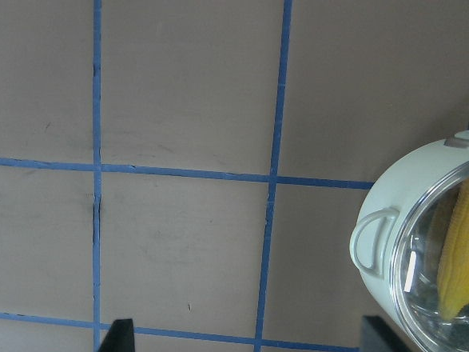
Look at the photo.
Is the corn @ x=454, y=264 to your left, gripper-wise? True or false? false
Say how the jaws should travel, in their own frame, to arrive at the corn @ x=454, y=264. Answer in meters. Go 0.26 m right, 0.05 m down and 0.25 m forward.
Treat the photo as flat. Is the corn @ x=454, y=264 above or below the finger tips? The corn @ x=454, y=264 appears above the finger tips in the photo.
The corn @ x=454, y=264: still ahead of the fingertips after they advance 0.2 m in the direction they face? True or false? true
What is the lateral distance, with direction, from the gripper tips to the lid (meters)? 0.24 m right to line up with the lid.
